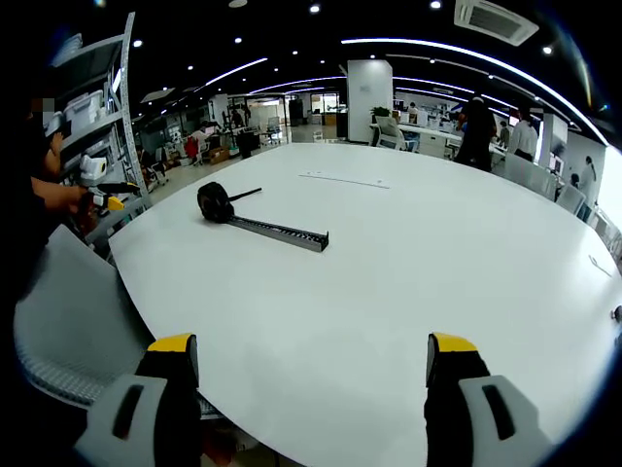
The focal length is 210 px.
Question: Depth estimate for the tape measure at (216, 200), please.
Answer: ~40 centimetres

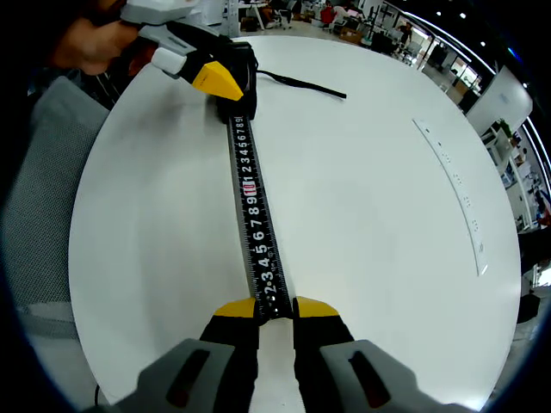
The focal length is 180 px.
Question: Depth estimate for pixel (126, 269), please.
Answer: ~12 centimetres

